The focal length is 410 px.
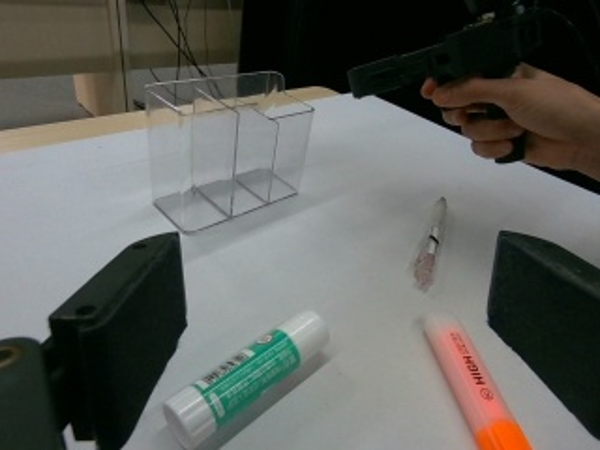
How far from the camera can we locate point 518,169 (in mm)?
536

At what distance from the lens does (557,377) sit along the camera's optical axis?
79 millimetres

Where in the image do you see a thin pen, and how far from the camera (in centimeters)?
(430, 242), 35.6 centimeters

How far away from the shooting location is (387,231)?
1.220 feet

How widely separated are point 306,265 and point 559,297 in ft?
0.80

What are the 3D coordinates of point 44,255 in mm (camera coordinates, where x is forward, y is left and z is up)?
(283, 177, -21)

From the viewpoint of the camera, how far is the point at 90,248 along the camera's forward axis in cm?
29.5

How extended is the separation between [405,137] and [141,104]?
184.2 centimetres

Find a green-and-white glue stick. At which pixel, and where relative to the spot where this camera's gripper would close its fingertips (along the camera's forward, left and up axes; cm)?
(248, 375), offset (9.3, 3.7, -6.9)

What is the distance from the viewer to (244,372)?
0.677 feet

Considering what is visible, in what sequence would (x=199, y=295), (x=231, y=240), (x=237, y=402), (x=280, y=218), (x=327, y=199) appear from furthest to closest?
(x=327, y=199) → (x=280, y=218) → (x=231, y=240) → (x=199, y=295) → (x=237, y=402)

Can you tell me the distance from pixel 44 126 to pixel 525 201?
1.868 ft

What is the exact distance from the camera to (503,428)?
211 mm

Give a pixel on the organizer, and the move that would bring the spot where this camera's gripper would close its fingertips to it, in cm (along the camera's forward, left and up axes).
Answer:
(227, 147), offset (19.0, 6.5, 6.5)

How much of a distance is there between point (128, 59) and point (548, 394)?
1.78m

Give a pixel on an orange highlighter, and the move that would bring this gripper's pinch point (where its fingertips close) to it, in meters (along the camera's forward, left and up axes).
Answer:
(475, 385), offset (0.118, -0.090, -0.085)

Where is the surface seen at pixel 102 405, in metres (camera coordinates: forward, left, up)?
(0.065, 0.032, -0.029)

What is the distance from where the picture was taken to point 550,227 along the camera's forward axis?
0.42m

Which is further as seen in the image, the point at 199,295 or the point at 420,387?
the point at 199,295

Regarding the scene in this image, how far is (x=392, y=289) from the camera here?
31.0 cm

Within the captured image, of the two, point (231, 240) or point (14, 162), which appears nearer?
point (231, 240)
